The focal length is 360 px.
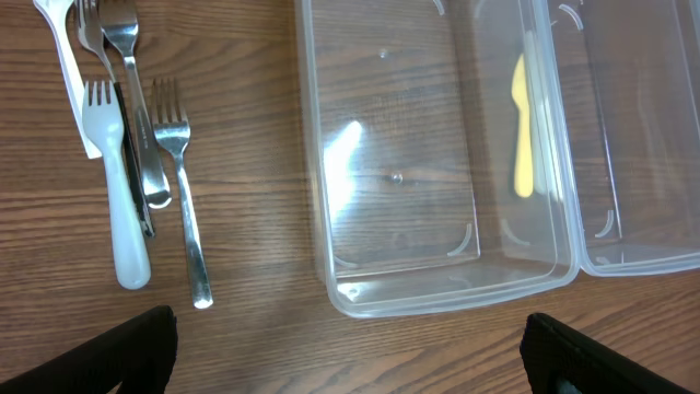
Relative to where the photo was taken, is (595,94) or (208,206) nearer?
(208,206)

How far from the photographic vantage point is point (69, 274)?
9.77 inches

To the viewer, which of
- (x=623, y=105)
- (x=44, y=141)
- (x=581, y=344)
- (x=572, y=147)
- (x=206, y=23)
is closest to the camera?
(x=581, y=344)

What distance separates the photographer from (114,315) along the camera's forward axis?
0.253 meters

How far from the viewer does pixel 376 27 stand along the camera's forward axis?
34.2cm

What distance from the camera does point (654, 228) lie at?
41.2cm

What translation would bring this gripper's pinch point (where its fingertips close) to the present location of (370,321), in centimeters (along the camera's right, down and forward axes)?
(1.8, 7.2, 20.9)

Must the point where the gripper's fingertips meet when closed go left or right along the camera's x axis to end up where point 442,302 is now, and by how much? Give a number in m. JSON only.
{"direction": "right", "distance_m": 0.057}

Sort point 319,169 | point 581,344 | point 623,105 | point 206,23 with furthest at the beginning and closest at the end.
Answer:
point 623,105 → point 206,23 → point 319,169 → point 581,344

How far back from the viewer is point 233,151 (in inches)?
11.44

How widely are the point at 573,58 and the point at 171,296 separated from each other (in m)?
0.482

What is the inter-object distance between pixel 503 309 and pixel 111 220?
0.347 meters

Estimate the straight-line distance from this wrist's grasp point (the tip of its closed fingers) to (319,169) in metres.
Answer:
0.132

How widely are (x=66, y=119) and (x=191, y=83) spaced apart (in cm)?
9.3

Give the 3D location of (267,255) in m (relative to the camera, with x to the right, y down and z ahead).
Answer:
(-0.068, 0.046, 0.288)

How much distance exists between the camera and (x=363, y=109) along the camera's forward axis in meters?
0.328

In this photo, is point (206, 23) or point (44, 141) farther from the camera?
point (206, 23)

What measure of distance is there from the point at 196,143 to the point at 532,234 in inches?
11.11

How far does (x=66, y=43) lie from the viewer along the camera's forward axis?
0.264 m

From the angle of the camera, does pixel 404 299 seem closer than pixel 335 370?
Yes

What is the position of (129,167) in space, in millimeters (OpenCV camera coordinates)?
(-166, -23, 265)

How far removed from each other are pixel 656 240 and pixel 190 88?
0.521m

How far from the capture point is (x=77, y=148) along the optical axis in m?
0.260

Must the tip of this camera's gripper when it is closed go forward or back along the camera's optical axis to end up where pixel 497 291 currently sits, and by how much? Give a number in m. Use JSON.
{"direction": "forward", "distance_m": 0.137}

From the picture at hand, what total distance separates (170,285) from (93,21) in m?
0.209

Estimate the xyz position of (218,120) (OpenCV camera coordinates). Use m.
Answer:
(-0.109, -0.063, 0.291)

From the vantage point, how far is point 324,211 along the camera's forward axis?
0.702 feet
